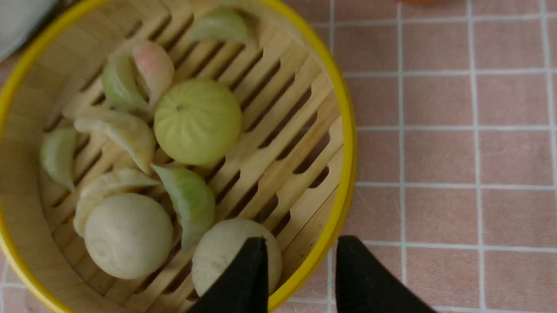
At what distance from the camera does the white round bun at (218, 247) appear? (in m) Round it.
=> 0.22 m or so.
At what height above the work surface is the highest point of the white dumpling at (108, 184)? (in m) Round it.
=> It reaches 0.05 m.
